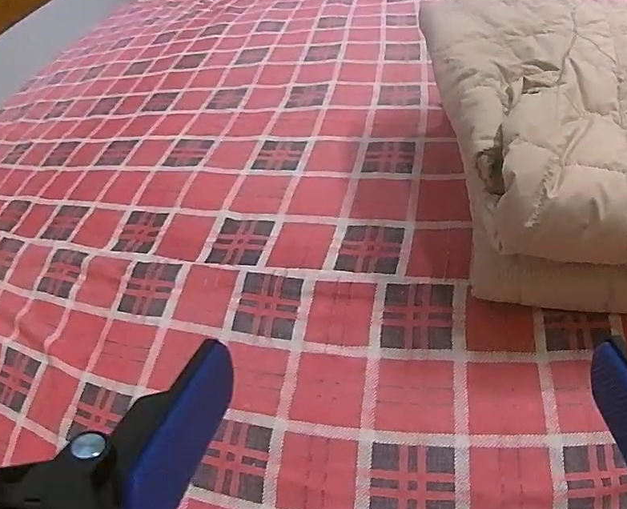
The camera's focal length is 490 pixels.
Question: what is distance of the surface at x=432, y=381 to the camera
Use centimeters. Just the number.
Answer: 23.4

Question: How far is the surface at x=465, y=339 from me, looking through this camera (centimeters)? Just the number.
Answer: 24.5

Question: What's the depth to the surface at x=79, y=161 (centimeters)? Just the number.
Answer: 45.6

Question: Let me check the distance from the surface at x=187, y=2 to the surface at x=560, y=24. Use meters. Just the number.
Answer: 0.729

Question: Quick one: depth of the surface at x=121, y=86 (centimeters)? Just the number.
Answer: 57.1

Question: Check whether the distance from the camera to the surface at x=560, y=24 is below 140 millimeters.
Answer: No

